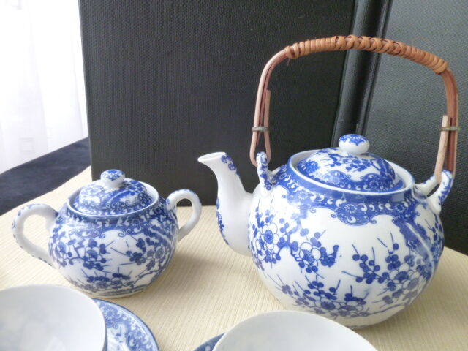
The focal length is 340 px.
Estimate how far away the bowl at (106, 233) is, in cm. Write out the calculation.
Opposite edges: (11, 224), (196, 224)
Actual size ≈ 14.4 cm
Size in the image = 196 − 11 = 185 px
Depth = focal length × actual size ÷ size in the image = 340 × 14.4 ÷ 185 = 26.5 cm
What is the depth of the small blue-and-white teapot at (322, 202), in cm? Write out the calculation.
Opposite edges: (350, 34), (350, 328)
Actual size ≈ 20.7 cm
Size in the image = 328 − 34 = 294 px
Depth = focal length × actual size ÷ size in the image = 340 × 20.7 ÷ 294 = 23.9 cm
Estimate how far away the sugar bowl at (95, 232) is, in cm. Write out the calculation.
Opposite edges: (11, 224), (197, 223)
Actual size ≈ 14.4 cm
Size in the image = √((197 − 11)² + (224 − 223)²) = 186 px
Depth = focal length × actual size ÷ size in the image = 340 × 14.4 ÷ 186 = 26.3 cm
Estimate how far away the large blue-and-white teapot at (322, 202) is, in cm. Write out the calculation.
Opposite edges: (353, 35), (353, 329)
Actual size ≈ 20.7 cm
Size in the image = 329 − 35 = 294 px
Depth = focal length × actual size ÷ size in the image = 340 × 20.7 ÷ 294 = 23.9 cm
